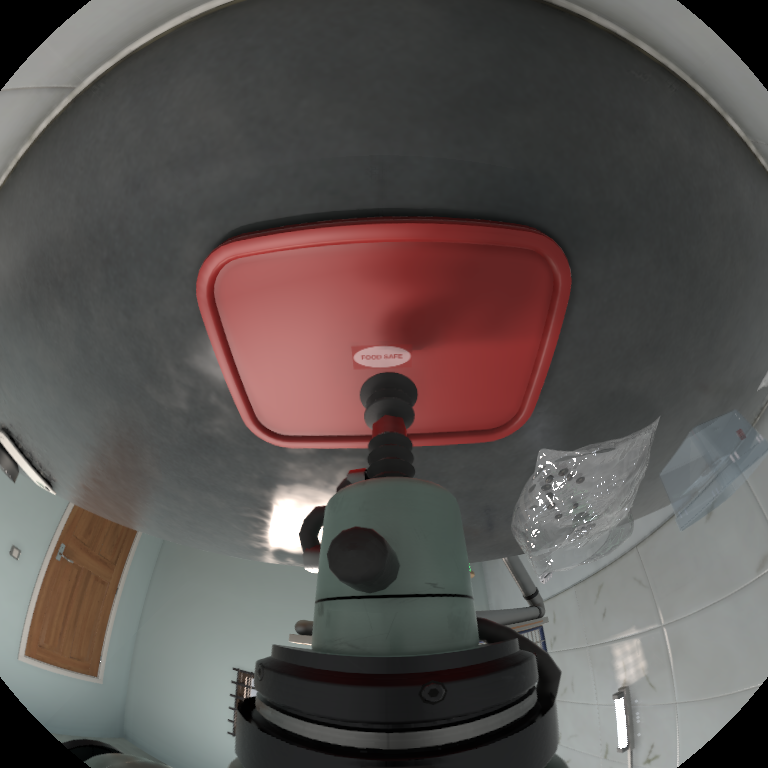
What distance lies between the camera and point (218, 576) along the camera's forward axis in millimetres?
1982

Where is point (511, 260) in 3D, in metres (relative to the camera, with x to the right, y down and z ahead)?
(0.057, -0.056, 0.114)

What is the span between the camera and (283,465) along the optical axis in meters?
0.21

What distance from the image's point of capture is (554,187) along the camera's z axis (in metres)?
0.10

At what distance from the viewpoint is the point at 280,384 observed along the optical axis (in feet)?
0.51

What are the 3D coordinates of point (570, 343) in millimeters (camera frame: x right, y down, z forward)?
(110, -24, 147)

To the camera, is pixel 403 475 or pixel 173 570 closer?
pixel 403 475

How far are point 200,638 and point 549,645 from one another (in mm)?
2642

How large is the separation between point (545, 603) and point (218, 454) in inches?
65.14

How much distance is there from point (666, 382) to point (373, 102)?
28.5cm

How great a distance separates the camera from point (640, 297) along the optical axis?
125 mm

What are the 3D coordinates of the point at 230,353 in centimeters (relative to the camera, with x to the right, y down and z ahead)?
(-8.3, -1.6, 14.1)

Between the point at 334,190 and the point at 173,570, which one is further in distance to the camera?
the point at 173,570

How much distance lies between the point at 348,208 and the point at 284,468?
0.19 meters

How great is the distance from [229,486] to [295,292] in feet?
0.68

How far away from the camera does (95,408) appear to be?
17.8cm

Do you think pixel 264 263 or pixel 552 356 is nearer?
pixel 264 263

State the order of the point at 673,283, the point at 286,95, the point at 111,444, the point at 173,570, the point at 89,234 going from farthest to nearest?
1. the point at 173,570
2. the point at 111,444
3. the point at 673,283
4. the point at 89,234
5. the point at 286,95

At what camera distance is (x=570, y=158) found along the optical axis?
0.09 metres

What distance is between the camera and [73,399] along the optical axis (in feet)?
0.56

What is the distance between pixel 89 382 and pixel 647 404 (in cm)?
48.7

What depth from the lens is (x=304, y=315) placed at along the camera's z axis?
0.13m

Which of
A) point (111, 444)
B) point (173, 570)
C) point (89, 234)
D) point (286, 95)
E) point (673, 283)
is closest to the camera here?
point (286, 95)
